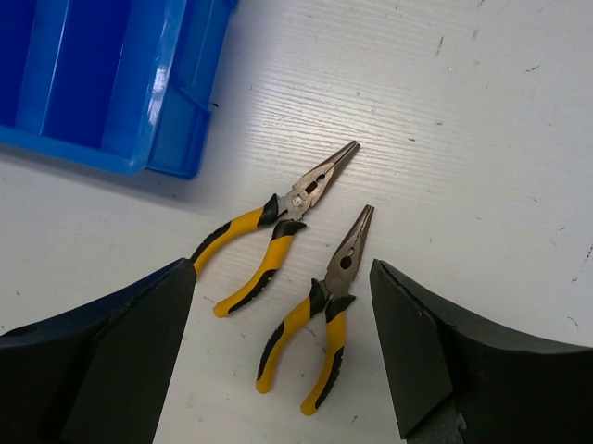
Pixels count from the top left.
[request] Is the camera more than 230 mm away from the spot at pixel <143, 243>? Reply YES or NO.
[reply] YES
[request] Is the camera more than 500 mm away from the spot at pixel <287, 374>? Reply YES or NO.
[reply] NO
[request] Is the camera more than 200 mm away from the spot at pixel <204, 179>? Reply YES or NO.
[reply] YES
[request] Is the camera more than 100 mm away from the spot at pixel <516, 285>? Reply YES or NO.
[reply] YES
